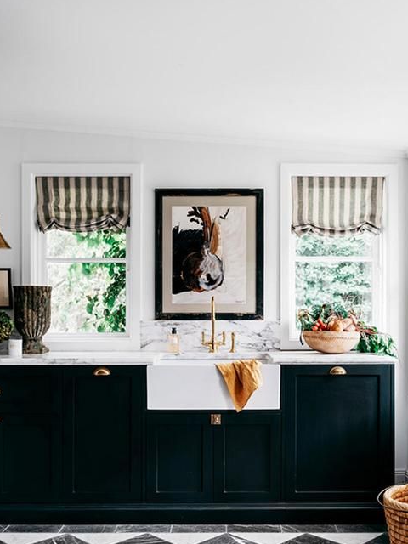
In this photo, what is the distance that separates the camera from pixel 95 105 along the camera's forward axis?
403 centimetres

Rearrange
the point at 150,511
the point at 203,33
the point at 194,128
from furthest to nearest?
the point at 194,128 > the point at 150,511 > the point at 203,33

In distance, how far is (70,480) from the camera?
12.2 feet

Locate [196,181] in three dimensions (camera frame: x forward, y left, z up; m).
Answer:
(4.51, 0.05, 0.63)

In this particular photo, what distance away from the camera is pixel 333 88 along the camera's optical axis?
355 centimetres

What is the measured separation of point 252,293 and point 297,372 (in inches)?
32.1

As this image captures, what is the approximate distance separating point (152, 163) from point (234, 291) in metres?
1.06

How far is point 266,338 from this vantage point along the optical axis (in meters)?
4.42

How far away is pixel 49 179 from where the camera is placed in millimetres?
4484

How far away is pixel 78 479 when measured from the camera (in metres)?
3.73

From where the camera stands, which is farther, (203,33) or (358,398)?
(358,398)

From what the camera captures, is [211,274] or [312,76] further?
[211,274]

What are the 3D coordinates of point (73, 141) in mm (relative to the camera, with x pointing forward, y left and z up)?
(4511, 907, 902)

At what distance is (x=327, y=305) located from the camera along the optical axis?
449 cm

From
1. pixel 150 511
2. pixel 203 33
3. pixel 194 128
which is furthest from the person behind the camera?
pixel 194 128

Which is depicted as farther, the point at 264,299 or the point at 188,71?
the point at 264,299

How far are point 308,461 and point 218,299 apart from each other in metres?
1.28

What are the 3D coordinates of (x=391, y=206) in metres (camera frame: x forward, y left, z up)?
(4.52, -1.32, 0.46)

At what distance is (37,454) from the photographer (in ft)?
12.3

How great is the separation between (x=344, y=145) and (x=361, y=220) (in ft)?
1.76

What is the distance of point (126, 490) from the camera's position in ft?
12.2

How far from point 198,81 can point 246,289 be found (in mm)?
1502

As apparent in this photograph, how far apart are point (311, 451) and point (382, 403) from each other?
52 cm
